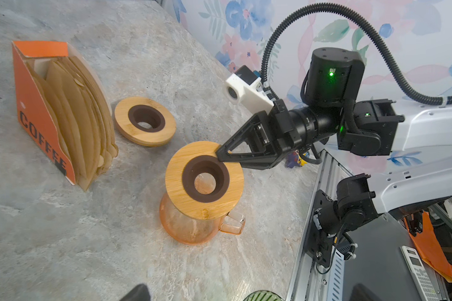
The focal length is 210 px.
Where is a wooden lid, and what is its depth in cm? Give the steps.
Location: (194, 160)
Edge pixels: (175, 154), (232, 209)
Size in the image = √((232 - 175)² + (209 - 154)²) = 79 px
Real size ≈ 10.1 cm
Distance from the camera = focal length × real size / size in the image = 210 × 10.1 / 79 = 26.8 cm
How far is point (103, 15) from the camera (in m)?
0.491
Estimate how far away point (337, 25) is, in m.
0.552
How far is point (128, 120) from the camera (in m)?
0.355
